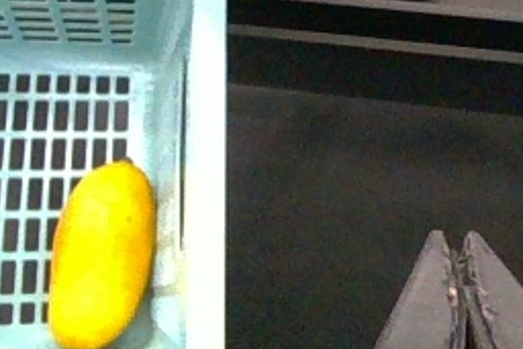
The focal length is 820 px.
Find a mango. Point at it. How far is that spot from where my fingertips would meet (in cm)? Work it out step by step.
Where the fingertips would meet: at (430, 249), depth ≈ 10.0 cm
Mango: at (105, 245), depth ≈ 51.3 cm
Ahead = object depth - fingertip depth = 51.3 - 10.0 = 41.3 cm
Right of the fingertips ≈ -17.3 cm
Down from the fingertips ≈ 9.0 cm
Total distance = √(ahead² + right² + down²) = √(41.3² + (-17.3)² + 9.0²) = 45.7 cm
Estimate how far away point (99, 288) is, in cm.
50.6
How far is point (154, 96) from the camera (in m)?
0.598
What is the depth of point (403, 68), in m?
0.891
